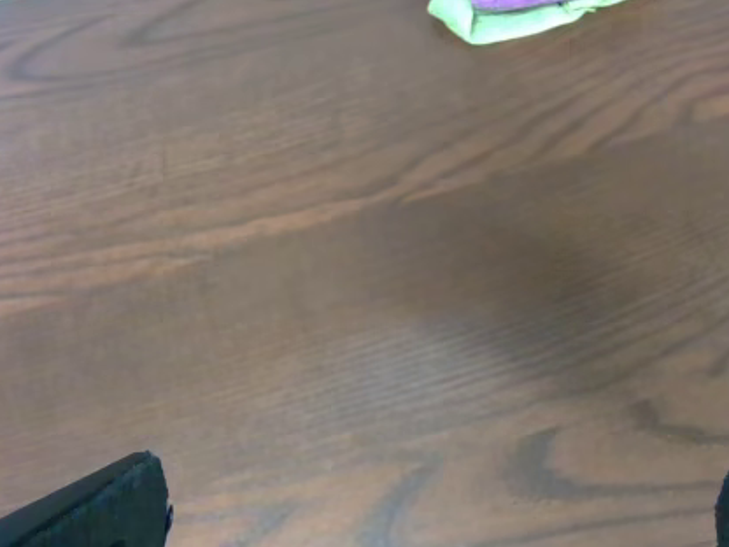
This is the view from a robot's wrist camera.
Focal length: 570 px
the lime-green cloth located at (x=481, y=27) ahead of fingertips along the gripper's pointing direction: 0.438 metres
the lime-green cloth sideways distance from gripper: right: 0.032 metres
